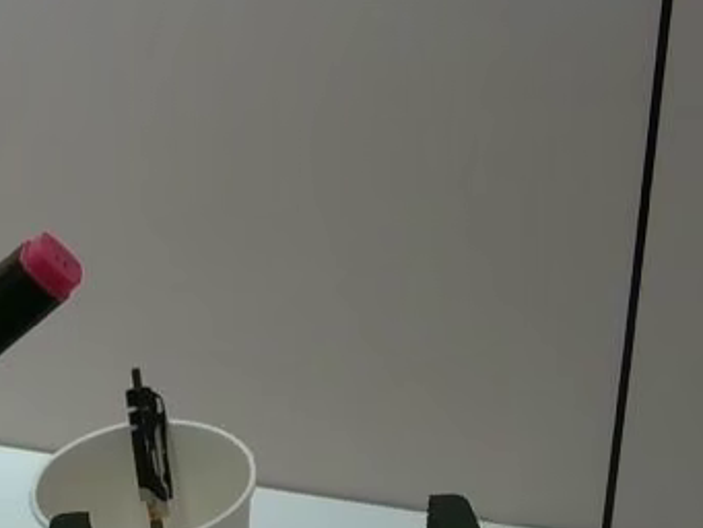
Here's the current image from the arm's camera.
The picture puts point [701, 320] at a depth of 39.4 centimeters.
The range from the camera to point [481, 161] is 39.4 centimeters.
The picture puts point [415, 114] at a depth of 39.4 centimeters.
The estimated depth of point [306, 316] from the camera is 44.6 centimeters.
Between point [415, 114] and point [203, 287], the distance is 15.5 centimeters.
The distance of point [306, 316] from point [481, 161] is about 12.6 centimeters.
